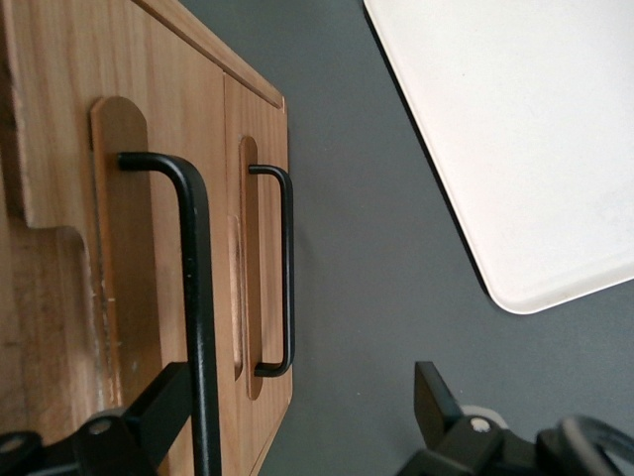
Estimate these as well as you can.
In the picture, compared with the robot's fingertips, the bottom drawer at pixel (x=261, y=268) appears higher.
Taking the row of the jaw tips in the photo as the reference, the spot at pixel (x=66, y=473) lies below it.
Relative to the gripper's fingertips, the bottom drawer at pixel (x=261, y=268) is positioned 2 inches left, 0 inches up and 6 inches forward.
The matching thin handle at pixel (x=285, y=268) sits 6 inches from the gripper's fingertips.
